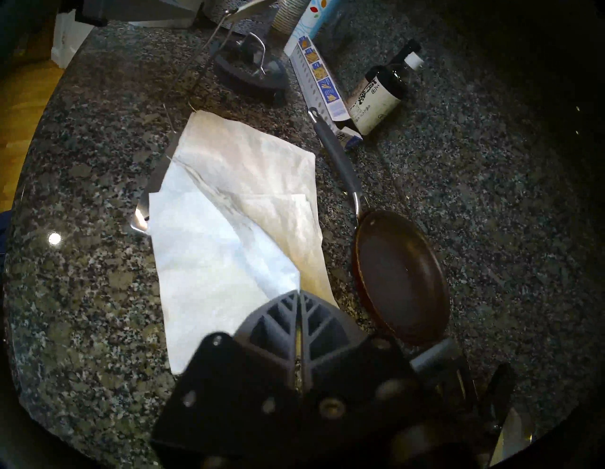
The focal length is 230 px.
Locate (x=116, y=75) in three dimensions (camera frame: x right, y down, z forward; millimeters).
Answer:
(-266, -230, 269)

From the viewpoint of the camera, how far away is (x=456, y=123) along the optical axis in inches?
15.20

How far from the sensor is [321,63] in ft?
1.434

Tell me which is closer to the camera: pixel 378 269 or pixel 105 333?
pixel 105 333

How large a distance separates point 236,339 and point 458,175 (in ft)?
1.546

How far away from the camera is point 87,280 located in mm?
171

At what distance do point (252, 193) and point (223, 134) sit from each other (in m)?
0.085

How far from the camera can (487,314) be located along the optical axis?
35.5 centimetres

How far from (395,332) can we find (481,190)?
11.46 inches

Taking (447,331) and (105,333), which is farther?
(447,331)

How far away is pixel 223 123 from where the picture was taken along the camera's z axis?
10.64 inches

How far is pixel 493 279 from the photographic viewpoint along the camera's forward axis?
34.9 centimetres

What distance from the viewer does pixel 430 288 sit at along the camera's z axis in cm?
36.6

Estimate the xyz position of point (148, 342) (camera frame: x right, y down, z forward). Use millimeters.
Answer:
(-128, 94, 178)

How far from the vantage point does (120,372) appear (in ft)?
0.513

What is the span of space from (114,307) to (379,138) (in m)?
0.583

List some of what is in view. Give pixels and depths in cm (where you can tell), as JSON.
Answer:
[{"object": "speckled grey-black tabletop", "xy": [81, 294], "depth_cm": 16.4}, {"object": "white napkin", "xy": [209, 249]}, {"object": "brown pan", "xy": [401, 278], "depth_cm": 35.9}]

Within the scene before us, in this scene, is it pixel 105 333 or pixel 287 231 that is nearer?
pixel 105 333
